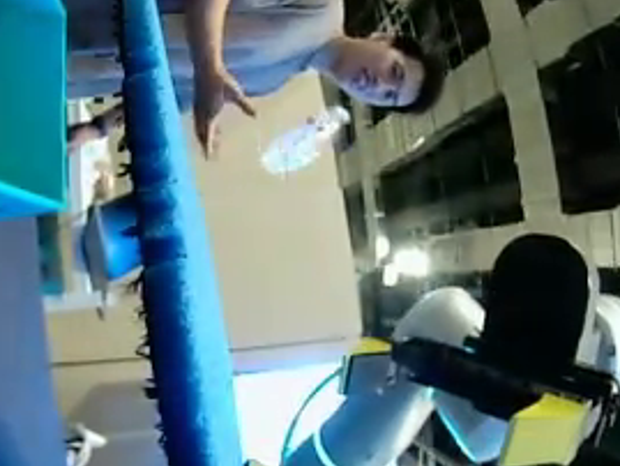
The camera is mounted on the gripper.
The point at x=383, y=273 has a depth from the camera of 245.1 in.
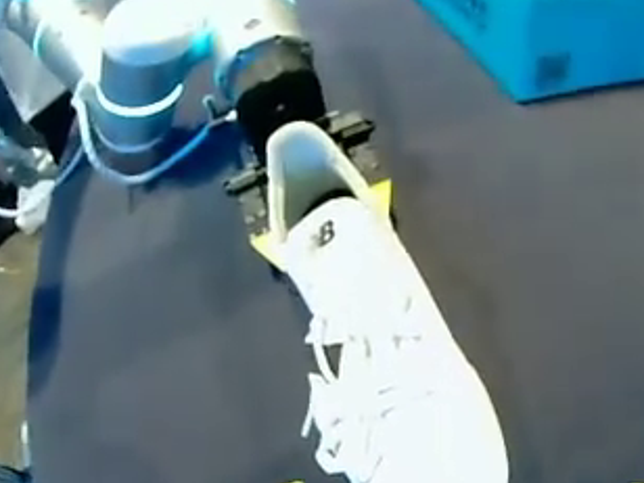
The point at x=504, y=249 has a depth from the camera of 13.2 in.
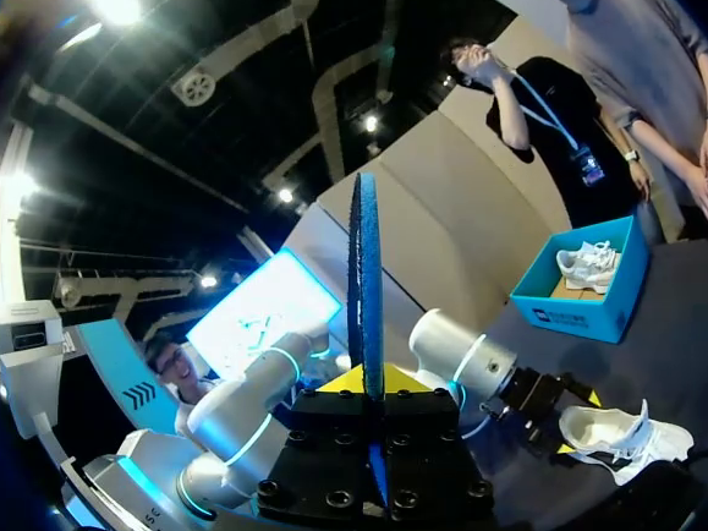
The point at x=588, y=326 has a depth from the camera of 15.7 in.
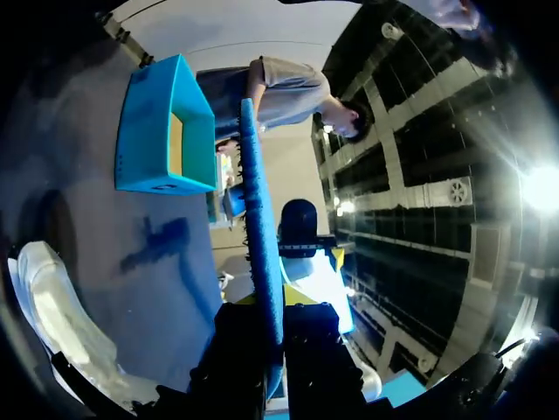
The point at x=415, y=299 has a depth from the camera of 131.4 in.
